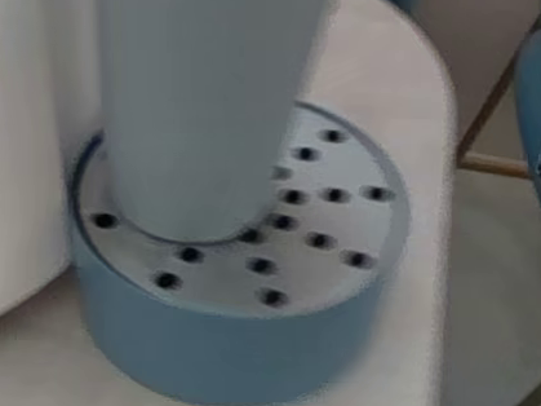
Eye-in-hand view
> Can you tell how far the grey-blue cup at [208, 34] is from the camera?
Looks like 23.2 cm.
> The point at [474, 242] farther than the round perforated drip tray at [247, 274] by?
110.7 cm behind.
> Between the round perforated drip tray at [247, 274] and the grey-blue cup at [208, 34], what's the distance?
I'd say 8.6 cm.
